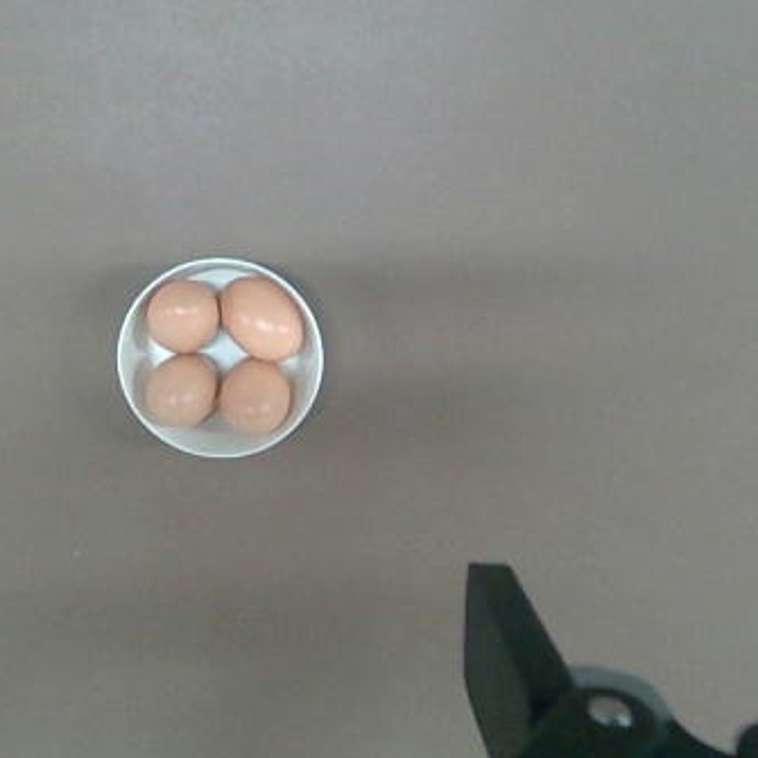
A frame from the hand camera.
> If only the right half of the picture were blacked out, would the bowl at pixel (211, 437) be mostly blacked out too?
a: yes b: no
b
> If the bowl at pixel (211, 437) were laid flat and centered on top of the top egg at pixel (182, 308), would it overhang the edges?
a: yes b: no
a
> A slot cut to match the width of the bowl at pixel (211, 437) is used for the brown egg at pixel (261, 317). Is the slot too wide or too narrow for it?
a: too narrow b: too wide
b
